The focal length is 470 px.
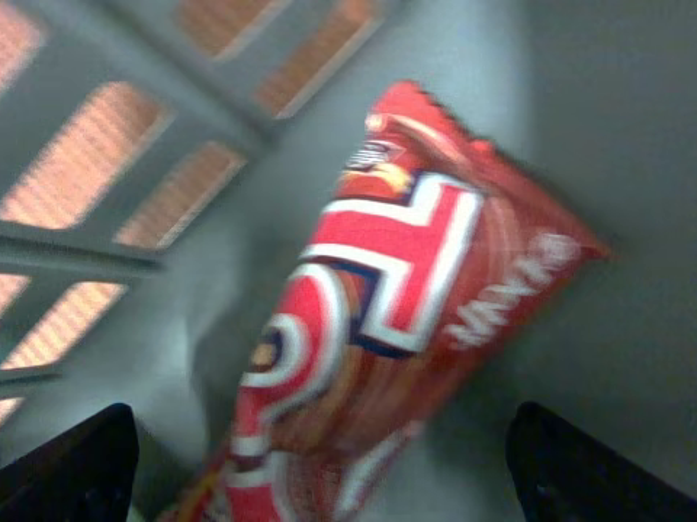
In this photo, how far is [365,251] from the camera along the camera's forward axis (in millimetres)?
92

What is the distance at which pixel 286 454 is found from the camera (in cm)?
9.2

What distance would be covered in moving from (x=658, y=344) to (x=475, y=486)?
0.151 feet

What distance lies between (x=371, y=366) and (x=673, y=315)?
0.196ft

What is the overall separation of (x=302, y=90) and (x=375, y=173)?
0.02 m

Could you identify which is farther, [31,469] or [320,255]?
[320,255]

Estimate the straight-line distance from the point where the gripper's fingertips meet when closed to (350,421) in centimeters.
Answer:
0.7

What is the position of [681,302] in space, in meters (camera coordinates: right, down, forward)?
(0.065, 0.008, 0.095)

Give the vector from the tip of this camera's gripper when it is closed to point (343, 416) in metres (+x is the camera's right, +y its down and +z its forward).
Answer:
(0.005, -0.003, -0.003)

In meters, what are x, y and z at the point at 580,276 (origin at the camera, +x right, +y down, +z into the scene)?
(0.046, 0.003, 0.097)

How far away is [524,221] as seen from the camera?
9.1 cm

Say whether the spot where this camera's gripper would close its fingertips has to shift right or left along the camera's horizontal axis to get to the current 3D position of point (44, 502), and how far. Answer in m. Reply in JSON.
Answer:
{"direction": "left", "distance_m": 0.037}

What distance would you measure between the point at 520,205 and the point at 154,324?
0.08 meters

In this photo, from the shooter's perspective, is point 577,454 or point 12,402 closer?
point 577,454

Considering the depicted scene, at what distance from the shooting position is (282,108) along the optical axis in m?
0.09

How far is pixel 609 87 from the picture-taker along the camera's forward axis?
9.8 centimetres

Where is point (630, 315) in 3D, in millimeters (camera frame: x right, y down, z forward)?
(56, 11, 96)

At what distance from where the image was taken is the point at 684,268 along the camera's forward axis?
0.10 m

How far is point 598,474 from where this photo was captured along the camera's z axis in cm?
6.6

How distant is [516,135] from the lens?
10.1cm

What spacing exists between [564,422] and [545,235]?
3.4cm

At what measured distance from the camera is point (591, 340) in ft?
0.32
